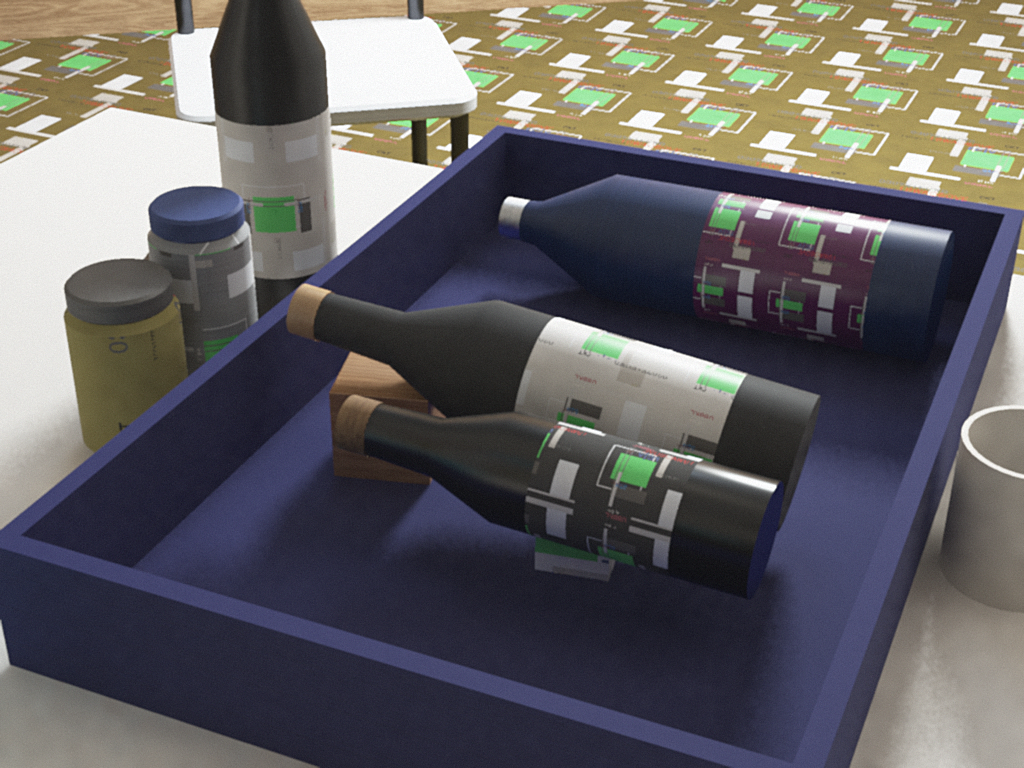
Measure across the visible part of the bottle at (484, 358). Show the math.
True span: about 30.3 cm
Edges: (293, 295), (803, 465)
Span in pixels = sqrt((803 - 293)^2 + (465 - 295)^2) = 538 px
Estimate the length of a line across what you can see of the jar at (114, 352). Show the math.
True span: about 6.5 cm
Edges: (70, 360), (183, 342)
Span in pixels = sqrt((183 - 70)^2 + (360 - 342)^2) = 114 px
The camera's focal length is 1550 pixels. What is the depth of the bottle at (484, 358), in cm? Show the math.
Distance from the camera = focal length * true span / span in pixels = 1550 * 30.3 / 538 = 87.3 cm
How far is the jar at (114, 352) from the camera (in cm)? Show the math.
Distance from the camera = focal length * true span / span in pixels = 1550 * 6.5 / 114 = 88.4 cm
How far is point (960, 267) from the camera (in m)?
1.097
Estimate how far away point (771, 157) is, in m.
3.284
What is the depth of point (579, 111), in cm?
351.7
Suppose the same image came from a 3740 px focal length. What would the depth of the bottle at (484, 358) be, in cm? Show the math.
Distance from the camera = focal length * true span / span in pixels = 3740 * 30.3 / 538 = 210.6 cm
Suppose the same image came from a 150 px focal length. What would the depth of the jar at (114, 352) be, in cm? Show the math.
Distance from the camera = focal length * true span / span in pixels = 150 * 6.5 / 114 = 8.6 cm
